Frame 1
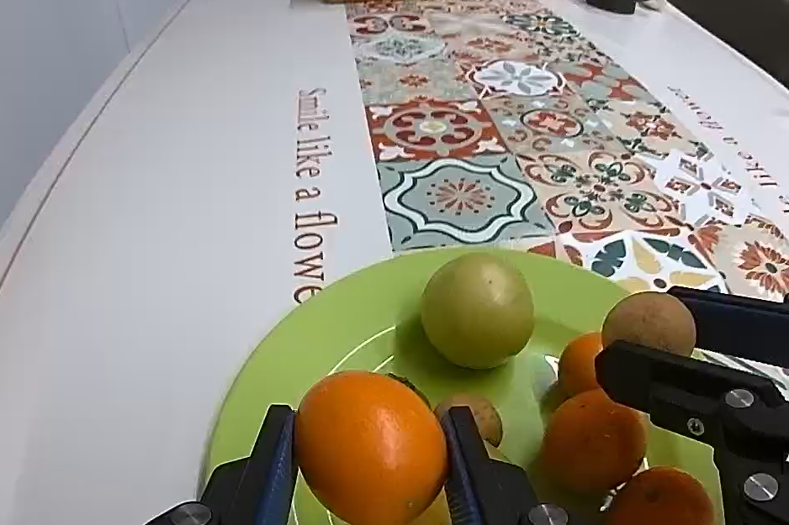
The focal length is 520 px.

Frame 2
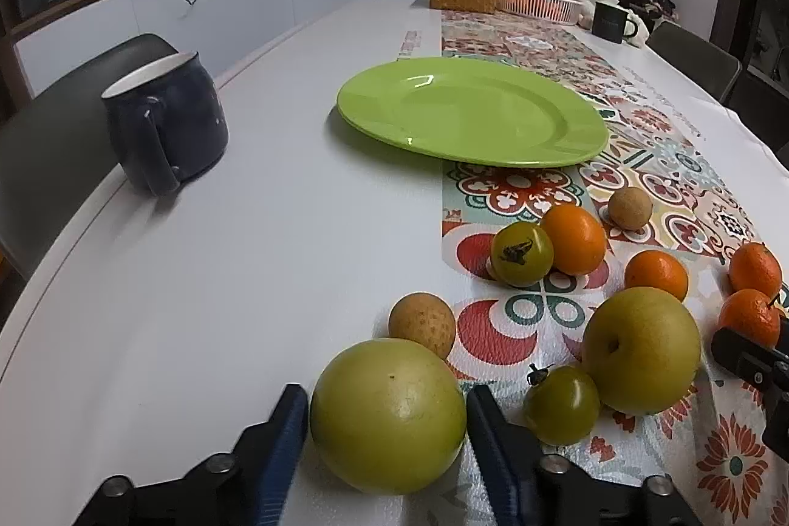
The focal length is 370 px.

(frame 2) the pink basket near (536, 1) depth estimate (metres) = 0.647
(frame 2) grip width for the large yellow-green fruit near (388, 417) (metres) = 0.044
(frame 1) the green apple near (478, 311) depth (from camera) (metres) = 0.199
